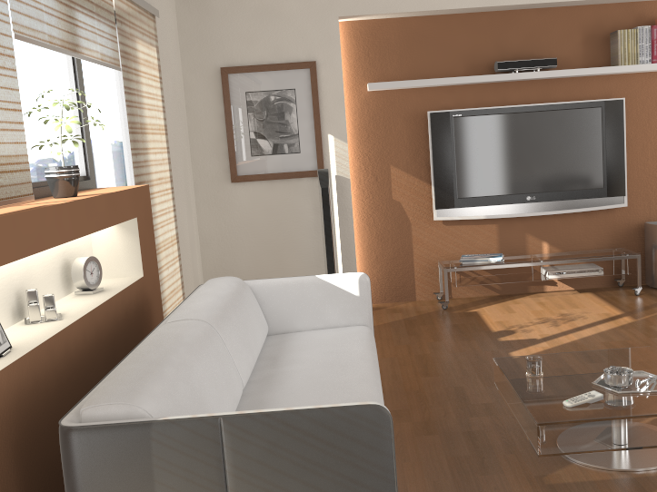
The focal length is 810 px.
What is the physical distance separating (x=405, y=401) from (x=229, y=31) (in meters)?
3.41

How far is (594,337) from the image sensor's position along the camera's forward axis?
5.12 m

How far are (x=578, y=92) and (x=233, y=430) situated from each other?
5171 mm

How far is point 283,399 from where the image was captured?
318cm

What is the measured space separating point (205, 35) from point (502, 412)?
12.5ft

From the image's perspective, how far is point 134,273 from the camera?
4.33 m

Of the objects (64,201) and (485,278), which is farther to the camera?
(485,278)

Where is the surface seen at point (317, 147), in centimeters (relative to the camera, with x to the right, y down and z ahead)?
(-8, -77, 631)

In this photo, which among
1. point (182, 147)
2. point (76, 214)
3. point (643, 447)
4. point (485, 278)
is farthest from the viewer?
point (485, 278)

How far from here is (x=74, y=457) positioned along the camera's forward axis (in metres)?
2.19

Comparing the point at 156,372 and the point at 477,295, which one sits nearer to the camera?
the point at 156,372

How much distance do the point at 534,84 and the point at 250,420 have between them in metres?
5.02

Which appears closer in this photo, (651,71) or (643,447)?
(643,447)

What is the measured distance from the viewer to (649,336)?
5.03 metres

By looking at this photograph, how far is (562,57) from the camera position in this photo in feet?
21.1

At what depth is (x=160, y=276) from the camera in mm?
5028

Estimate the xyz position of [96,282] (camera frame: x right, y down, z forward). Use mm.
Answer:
(-1109, 177, 3929)

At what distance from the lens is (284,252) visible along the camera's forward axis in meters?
6.45

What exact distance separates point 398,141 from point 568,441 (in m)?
3.92

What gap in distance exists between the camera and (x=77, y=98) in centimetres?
450

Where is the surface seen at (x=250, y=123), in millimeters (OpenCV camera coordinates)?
(-603, -947, 6315)

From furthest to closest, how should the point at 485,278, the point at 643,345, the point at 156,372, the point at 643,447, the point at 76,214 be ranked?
1. the point at 485,278
2. the point at 643,345
3. the point at 76,214
4. the point at 643,447
5. the point at 156,372

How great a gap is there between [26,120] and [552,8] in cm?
429
